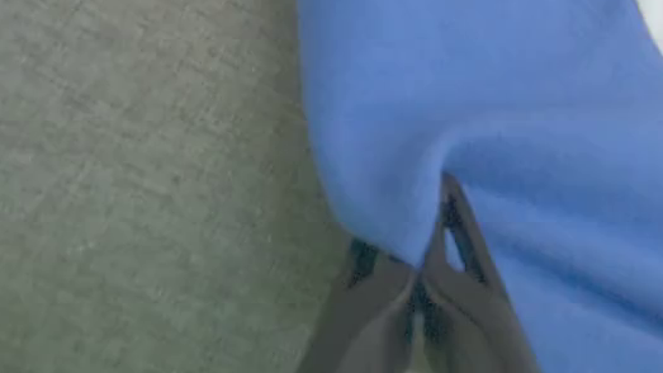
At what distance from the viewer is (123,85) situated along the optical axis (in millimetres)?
135

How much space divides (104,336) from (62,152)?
0.037 m

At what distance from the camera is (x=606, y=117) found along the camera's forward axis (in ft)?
0.495

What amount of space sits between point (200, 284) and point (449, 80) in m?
0.073

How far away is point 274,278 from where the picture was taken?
13.4 cm

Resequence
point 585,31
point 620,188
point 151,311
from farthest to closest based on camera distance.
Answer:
point 585,31 → point 620,188 → point 151,311

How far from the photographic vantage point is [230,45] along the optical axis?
0.479ft

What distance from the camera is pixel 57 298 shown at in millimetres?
120

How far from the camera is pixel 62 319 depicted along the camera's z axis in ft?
0.392

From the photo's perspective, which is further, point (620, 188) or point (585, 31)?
point (585, 31)

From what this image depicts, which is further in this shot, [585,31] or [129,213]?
[585,31]

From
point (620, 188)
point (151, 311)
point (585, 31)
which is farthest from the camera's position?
point (585, 31)

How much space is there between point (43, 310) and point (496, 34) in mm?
122

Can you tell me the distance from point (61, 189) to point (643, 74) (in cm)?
15.7

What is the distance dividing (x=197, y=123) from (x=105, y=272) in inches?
1.42

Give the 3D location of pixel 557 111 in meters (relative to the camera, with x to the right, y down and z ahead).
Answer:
(0.055, -0.019, 0.146)

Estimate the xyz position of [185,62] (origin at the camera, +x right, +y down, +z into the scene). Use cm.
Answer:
(-3.2, -2.8, 14.1)

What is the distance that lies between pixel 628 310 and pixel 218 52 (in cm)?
11.9

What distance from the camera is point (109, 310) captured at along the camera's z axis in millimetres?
122

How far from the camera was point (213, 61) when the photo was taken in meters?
0.143

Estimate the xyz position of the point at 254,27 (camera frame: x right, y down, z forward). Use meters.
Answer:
(-0.018, -0.039, 0.149)

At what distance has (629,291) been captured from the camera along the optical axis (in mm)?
149
